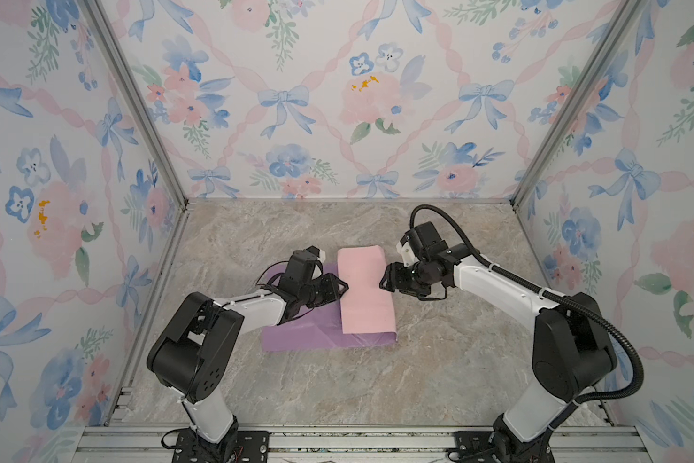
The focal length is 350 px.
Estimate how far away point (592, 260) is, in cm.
92.2
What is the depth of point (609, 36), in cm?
84.0
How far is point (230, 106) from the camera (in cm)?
101.3
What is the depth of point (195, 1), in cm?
81.4
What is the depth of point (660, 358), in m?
0.727
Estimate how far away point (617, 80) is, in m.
0.862
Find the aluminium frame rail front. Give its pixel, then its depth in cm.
(298, 451), 77.0 cm
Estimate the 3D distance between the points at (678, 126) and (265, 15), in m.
0.913
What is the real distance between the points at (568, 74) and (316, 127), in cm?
70.0
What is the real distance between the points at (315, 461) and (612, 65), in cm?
117.7
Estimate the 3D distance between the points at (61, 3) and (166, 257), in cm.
68.9
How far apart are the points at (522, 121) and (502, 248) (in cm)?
39.1
